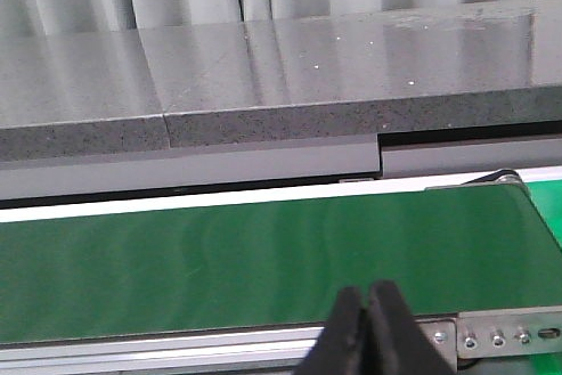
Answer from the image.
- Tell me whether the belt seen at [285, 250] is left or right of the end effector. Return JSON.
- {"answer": "left"}
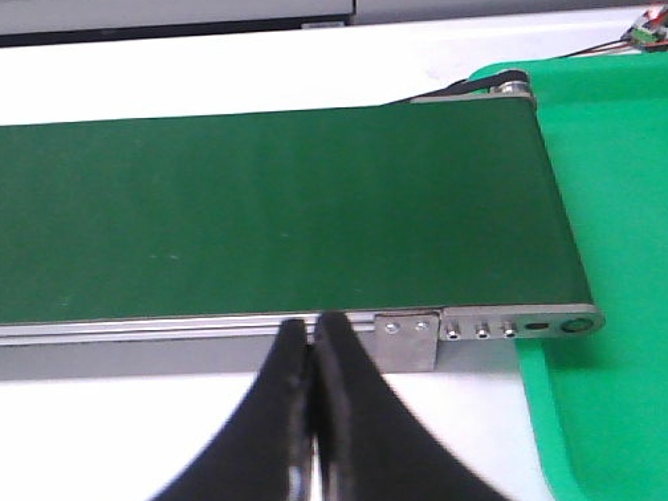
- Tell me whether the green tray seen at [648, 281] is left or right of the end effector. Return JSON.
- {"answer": "right"}
